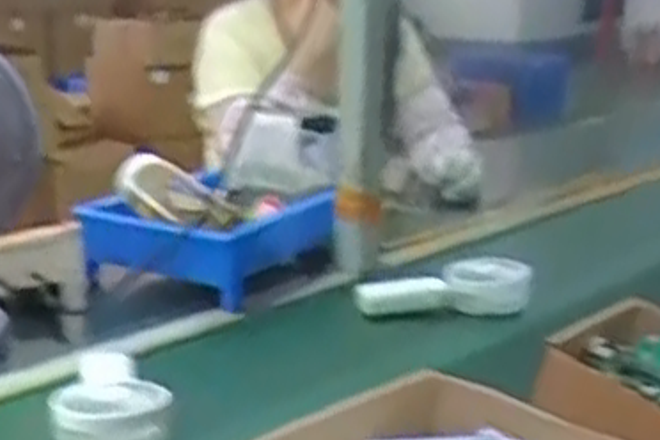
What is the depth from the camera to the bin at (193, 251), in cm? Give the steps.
Edges: (82, 238), (333, 233)
Actual size across the view ≈ 28.4 cm
Size in pixels = √((333 − 82)² + (238 − 233)²) = 251 px
Focal length ≈ 1110 px
Distance from the camera = focal length × actual size ÷ size in pixels = 1110 × 28.4 ÷ 251 = 125.6 cm
